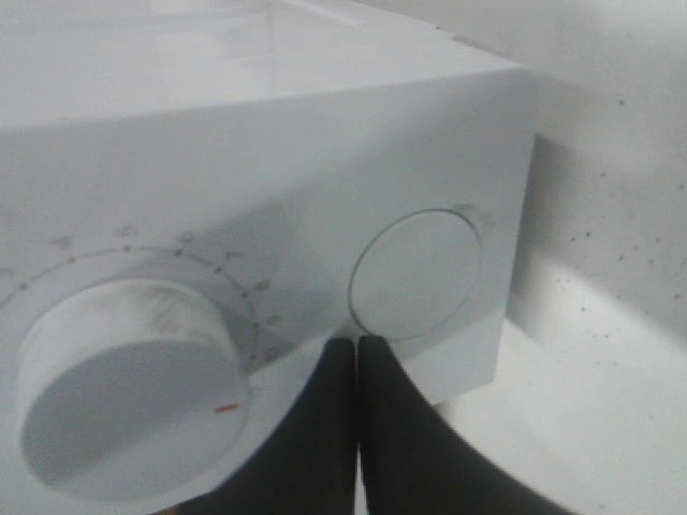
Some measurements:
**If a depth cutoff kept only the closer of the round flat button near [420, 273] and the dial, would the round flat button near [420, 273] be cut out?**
yes

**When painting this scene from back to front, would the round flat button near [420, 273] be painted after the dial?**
no

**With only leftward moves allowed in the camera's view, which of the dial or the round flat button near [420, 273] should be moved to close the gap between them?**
the round flat button

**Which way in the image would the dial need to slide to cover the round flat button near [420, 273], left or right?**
right

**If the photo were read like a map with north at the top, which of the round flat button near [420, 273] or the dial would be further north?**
the round flat button

